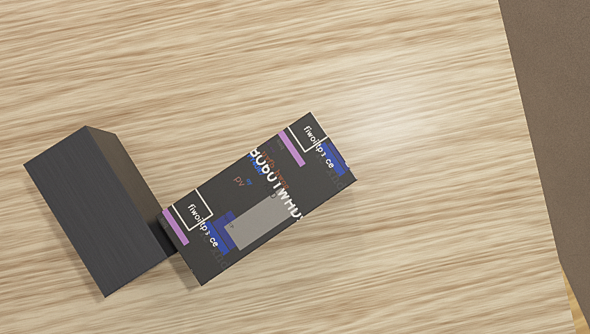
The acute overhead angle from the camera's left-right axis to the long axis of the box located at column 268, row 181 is 34°.
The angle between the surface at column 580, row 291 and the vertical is 0°.
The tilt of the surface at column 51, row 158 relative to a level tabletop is 0°.
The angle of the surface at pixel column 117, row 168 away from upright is 0°.
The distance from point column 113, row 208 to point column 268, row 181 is 10 cm.
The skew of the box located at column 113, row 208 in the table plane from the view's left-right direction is 57°.
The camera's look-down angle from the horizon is 88°.
